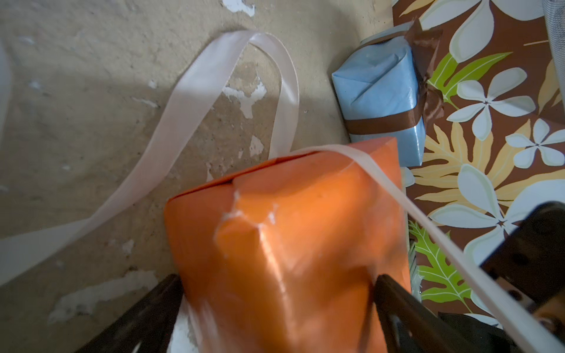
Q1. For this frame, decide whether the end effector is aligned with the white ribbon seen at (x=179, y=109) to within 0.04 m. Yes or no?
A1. No.

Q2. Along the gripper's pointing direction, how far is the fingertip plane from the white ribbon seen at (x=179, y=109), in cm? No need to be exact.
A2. 5 cm or so.

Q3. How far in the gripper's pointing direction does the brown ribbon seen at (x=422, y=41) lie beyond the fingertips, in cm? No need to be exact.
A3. Roughly 17 cm.

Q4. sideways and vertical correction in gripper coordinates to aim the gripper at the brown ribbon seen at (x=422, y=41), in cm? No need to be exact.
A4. Move the gripper 14 cm right and 11 cm up.

